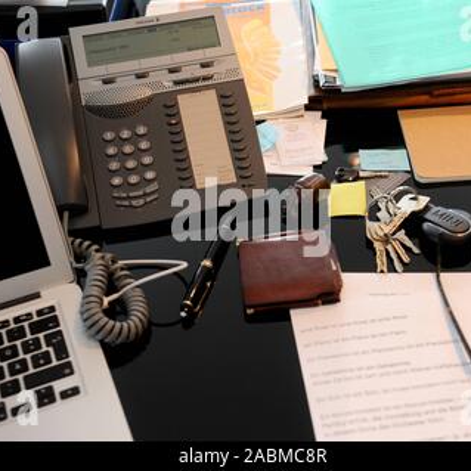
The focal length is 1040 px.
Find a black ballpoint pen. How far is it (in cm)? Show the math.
Position in the image: (204, 279)
Edges: (186, 316), (222, 239)
Size in the image = sqrt((222 - 186)^2 + (316 - 239)^2) = 85 px
Real size ≈ 6.8 cm
Depth = focal length * real size / size in the image = 1040 * 6.8 / 85 = 83.2 cm
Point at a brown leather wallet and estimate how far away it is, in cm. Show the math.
Position in the image: (287, 275)
Edges: (241, 270), (341, 279)
Size in the image = sqrt((341 - 241)^2 + (279 - 270)^2) = 100 px
Real size ≈ 7.9 cm
Depth = focal length * real size / size in the image = 1040 * 7.9 / 100 = 82.2 cm
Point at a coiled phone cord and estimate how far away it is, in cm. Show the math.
Position in the image: (124, 293)
Edges: (64, 214), (136, 338)
Size in the image = sqrt((136 - 64)^2 + (338 - 214)^2) = 143 px
Real size ≈ 11.2 cm
Depth = focal length * real size / size in the image = 1040 * 11.2 / 143 = 81.5 cm
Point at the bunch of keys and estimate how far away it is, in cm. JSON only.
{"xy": [400, 213], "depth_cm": 86.0}
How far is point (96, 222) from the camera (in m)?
0.860
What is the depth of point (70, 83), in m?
0.911
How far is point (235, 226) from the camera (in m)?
0.872
